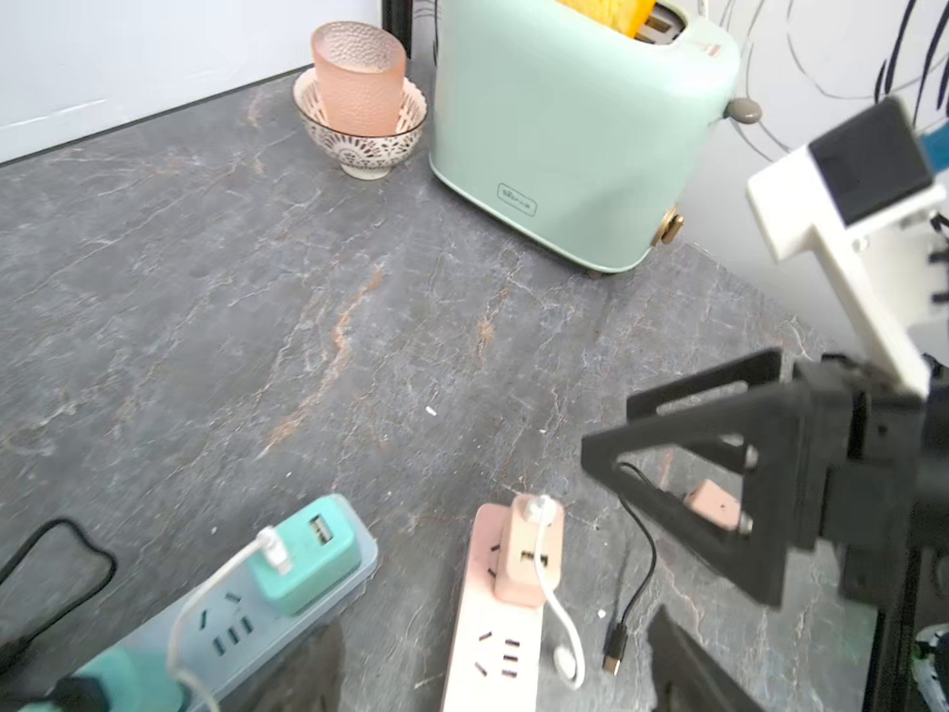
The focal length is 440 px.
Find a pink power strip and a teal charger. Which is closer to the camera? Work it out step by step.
Pink power strip: at (495, 655), depth ≈ 22.0 cm
Teal charger: at (317, 532), depth ≈ 18.9 cm
Comparison: 18.9 < 22.0
Answer: teal charger
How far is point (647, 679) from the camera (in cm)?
25.5
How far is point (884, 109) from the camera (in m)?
0.140
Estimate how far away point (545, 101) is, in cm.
32.3
